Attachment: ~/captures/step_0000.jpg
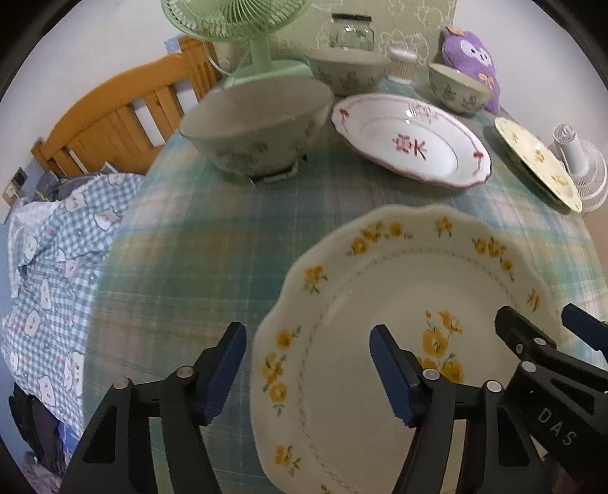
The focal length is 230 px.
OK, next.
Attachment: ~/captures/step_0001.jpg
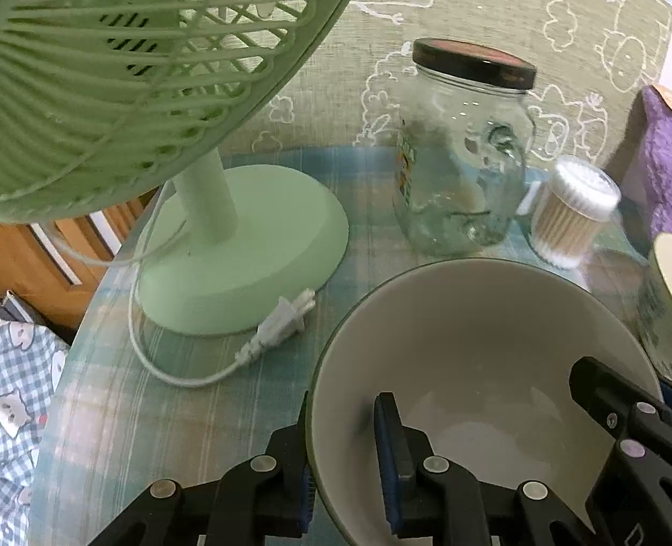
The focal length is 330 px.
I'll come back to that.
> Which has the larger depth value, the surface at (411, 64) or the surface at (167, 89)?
The surface at (411, 64).
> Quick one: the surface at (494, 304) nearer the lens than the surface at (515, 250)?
Yes.
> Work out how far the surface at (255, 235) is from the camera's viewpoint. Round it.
About 9 inches.
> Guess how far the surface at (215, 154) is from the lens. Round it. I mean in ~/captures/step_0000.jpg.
About 6 inches.
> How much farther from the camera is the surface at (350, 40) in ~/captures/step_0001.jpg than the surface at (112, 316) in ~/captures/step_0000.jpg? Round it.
3 inches.
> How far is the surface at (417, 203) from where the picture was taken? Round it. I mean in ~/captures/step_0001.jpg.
About 8 inches.
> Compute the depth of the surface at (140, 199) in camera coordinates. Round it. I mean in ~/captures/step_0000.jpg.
About 8 inches.
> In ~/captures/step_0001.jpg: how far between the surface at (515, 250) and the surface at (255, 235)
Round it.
About 8 inches.
